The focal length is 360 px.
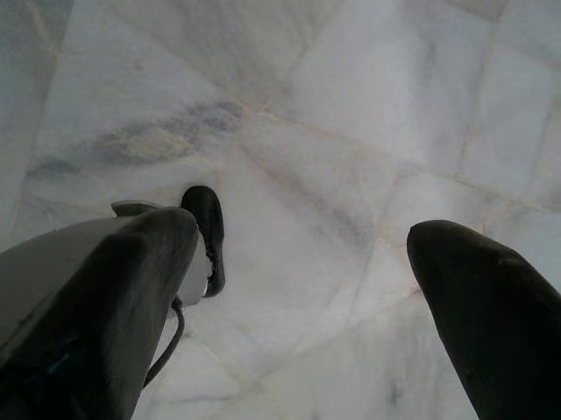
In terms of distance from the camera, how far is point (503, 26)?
65.5cm

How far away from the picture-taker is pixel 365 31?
0.631 m

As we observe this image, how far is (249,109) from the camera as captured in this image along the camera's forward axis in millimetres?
626

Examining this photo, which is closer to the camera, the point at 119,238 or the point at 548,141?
the point at 119,238

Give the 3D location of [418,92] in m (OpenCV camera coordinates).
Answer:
(0.257, -0.208, 0.649)

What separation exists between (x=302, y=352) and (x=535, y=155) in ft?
1.930

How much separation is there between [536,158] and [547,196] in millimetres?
78

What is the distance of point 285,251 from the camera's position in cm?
65.3

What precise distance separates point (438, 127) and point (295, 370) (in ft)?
1.753

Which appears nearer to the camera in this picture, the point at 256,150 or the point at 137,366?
the point at 137,366

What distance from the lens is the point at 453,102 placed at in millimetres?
656

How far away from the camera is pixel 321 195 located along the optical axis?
0.649m

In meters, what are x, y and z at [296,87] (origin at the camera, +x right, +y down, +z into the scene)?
(0.031, -0.211, 0.629)

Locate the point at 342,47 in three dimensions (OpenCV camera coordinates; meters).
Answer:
(0.112, -0.281, 0.629)

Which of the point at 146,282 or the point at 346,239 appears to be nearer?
the point at 146,282

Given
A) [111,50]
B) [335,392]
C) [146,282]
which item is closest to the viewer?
[146,282]

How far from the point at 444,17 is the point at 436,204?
1.127 feet

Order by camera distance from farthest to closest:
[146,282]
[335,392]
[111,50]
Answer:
[335,392]
[111,50]
[146,282]

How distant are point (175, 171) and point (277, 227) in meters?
0.208

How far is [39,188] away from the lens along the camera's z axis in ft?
2.018

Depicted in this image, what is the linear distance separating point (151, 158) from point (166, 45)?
7.74 inches

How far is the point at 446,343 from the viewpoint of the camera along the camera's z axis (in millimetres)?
84

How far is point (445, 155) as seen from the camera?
2.178 feet
